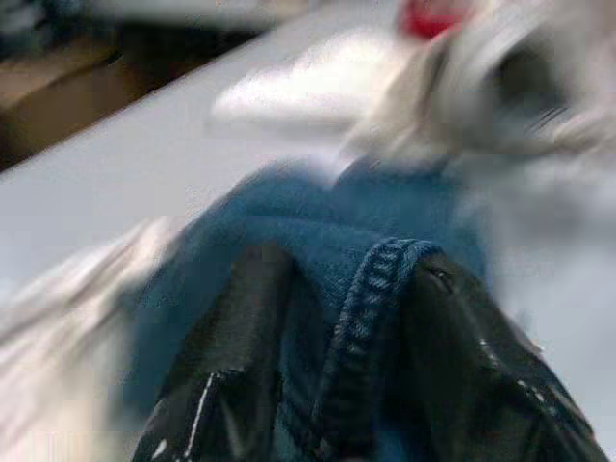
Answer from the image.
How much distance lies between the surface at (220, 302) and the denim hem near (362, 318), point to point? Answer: 3.0 cm
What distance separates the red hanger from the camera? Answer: not in this picture
